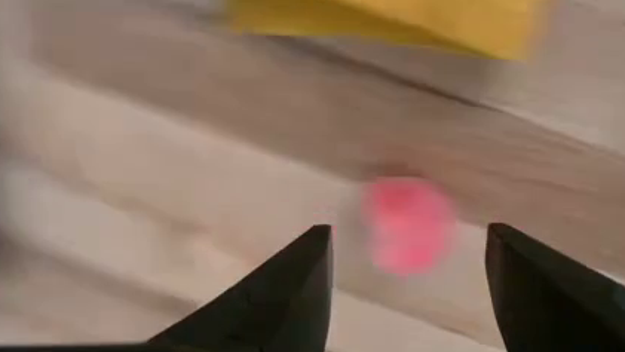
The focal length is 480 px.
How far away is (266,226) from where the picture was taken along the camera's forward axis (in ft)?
0.62

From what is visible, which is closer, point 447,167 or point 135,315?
point 447,167

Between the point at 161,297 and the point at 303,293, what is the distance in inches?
6.55

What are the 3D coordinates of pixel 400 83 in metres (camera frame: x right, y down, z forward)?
(0.028, -0.029, 0.149)

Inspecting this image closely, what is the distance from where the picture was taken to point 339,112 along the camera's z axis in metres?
0.16

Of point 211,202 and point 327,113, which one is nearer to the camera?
point 327,113

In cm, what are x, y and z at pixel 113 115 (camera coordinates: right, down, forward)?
(-7.2, -2.2, 18.5)

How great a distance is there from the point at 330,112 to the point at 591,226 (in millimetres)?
96

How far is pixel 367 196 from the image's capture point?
6.77 inches

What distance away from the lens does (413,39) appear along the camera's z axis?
13.9 cm

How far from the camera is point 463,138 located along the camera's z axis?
152 millimetres

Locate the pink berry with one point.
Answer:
(407, 225)

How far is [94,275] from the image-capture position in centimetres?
23.0

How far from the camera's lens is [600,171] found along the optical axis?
144 mm

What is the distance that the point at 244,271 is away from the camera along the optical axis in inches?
8.07

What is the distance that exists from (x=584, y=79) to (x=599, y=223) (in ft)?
0.17

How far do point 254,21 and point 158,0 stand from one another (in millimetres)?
34
